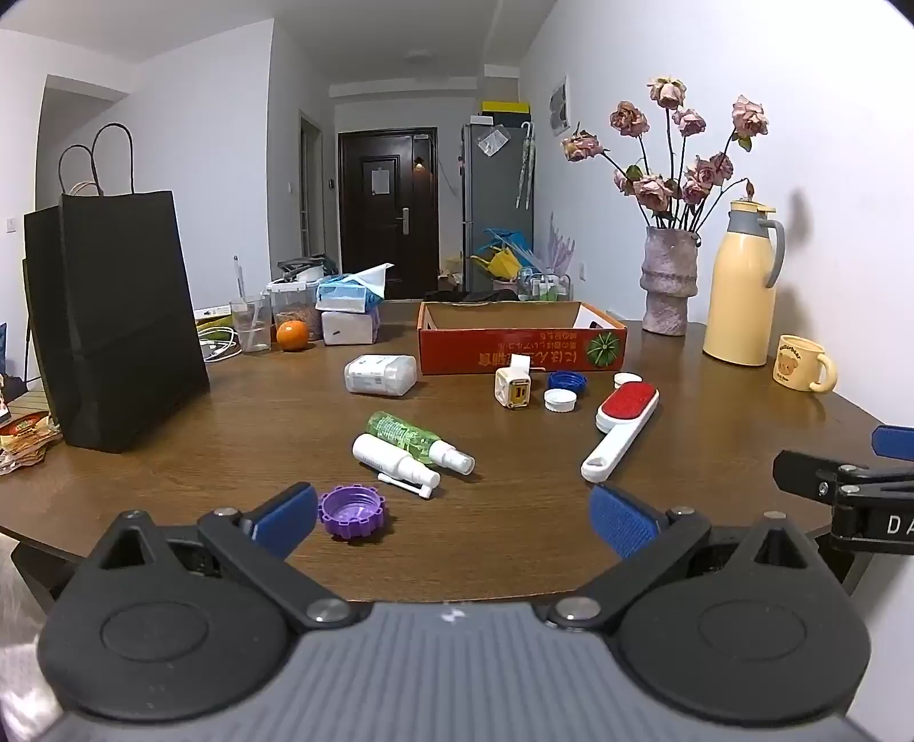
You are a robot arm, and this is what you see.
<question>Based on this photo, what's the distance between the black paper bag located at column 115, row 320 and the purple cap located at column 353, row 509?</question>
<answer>40.4cm</answer>
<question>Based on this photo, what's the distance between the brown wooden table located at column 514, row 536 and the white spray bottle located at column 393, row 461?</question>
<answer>13.0cm</answer>
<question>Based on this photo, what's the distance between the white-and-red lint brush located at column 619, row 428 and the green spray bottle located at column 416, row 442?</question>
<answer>21.6cm</answer>
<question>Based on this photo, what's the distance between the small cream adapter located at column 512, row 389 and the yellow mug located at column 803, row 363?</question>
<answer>52.4cm</answer>
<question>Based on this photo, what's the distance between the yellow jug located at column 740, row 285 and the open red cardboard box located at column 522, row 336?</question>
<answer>43.7cm</answer>
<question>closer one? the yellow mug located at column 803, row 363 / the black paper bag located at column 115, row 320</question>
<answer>The black paper bag</answer>
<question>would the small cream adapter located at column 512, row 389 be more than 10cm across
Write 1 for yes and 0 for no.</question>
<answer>0</answer>
